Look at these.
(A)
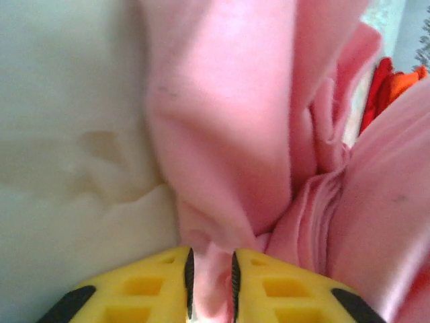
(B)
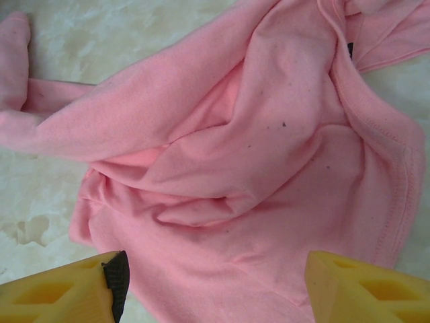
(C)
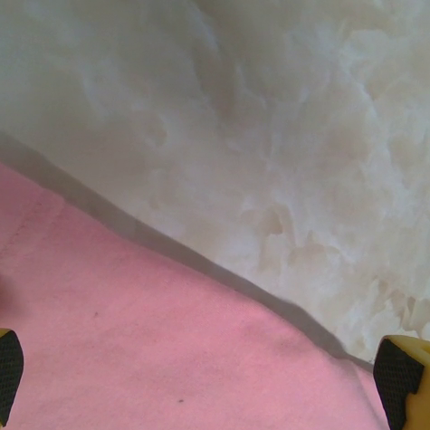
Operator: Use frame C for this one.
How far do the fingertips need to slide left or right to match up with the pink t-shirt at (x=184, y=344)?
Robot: 0.2 inches to the left
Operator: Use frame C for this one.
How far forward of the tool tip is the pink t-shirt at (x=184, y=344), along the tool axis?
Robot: About 1.6 inches
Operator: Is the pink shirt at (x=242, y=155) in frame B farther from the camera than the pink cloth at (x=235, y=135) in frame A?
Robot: Yes
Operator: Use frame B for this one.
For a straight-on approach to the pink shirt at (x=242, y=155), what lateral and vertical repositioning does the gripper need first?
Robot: 0.7 inches to the right and 0.0 inches up
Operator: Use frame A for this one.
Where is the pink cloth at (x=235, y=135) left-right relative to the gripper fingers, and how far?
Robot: 0.3 inches to the right
